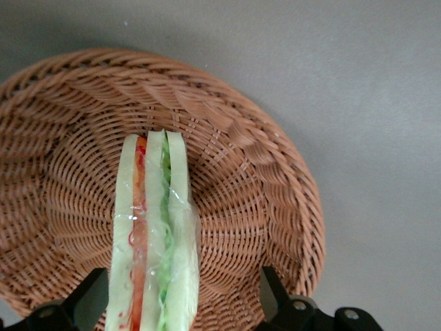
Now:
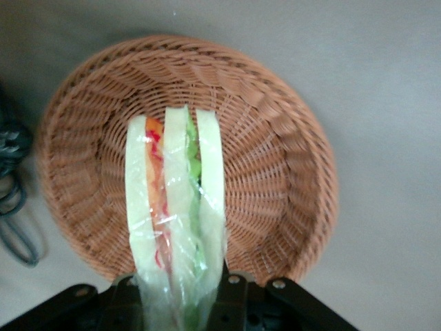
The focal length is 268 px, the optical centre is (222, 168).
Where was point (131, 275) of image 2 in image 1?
on the gripper
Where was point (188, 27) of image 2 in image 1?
[143, 39]
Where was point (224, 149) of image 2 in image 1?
[190, 181]
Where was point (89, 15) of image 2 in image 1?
[21, 23]
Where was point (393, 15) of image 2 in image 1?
[379, 27]
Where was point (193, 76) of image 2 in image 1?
[150, 98]
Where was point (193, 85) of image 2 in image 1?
[151, 107]
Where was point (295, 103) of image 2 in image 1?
[270, 131]
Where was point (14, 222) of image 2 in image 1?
out of view
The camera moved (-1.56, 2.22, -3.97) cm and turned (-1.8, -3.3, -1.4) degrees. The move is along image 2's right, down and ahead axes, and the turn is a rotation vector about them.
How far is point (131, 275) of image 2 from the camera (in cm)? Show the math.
Same point in image 1: it moves with the camera, so can't triangulate
Depth ≈ 11.6 cm
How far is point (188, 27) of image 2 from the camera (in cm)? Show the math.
Same point in image 1: (143, 39)
Lens distortion: small
Corrected for the turn = (143, 39) rotated by (1.8, 3.3, 1.4) degrees = (162, 29)
Disparity in x = 162 − 188 = -26 px
Pixels from centre = 162 − 222 = -60 px
Depth = (focal length × move right − pixels from centre × move ahead) / disparity = (268 × (-1.56) − (-60) × (-3.97)) / (-26) = (-418.08 − 238.2) / (-26) = -656.28 / (-26) = 25.2 cm
